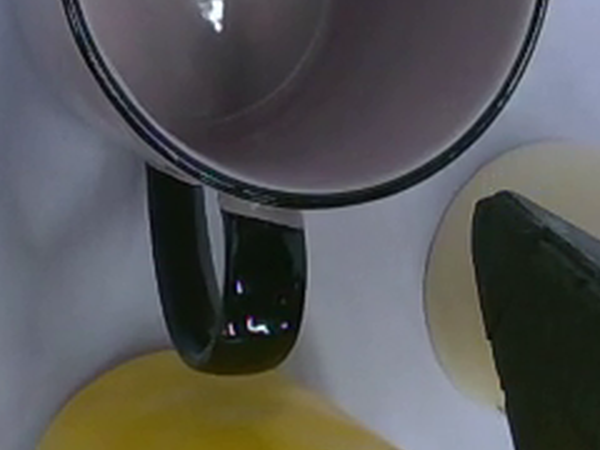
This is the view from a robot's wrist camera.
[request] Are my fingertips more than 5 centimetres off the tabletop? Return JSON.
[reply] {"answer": true}
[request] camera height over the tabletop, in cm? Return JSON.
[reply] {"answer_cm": 23.3}
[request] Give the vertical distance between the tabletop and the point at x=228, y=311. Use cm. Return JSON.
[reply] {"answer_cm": 7.4}
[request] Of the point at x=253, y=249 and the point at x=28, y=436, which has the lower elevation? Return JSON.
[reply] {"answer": "point at x=28, y=436"}
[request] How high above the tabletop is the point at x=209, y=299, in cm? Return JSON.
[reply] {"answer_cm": 7.0}
